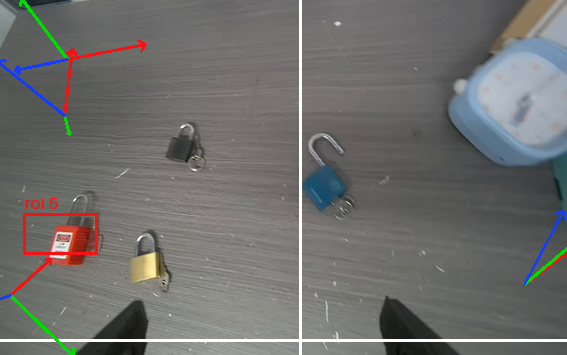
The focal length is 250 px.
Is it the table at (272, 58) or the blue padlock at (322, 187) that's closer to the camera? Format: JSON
{"value": "blue padlock"}
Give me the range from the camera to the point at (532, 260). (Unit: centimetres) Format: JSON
{"value_cm": 23.6}
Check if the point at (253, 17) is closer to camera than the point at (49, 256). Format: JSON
{"value": false}
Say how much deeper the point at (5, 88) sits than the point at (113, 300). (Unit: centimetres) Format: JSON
{"value_cm": 16.4}
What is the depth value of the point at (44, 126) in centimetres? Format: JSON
{"value_cm": 40.4}
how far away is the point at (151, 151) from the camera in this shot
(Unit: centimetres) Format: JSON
{"value_cm": 34.5}
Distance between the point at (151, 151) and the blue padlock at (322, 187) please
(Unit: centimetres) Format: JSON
{"value_cm": 24.5}
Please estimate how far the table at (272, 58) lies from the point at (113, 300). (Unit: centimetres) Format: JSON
{"value_cm": 35.7}
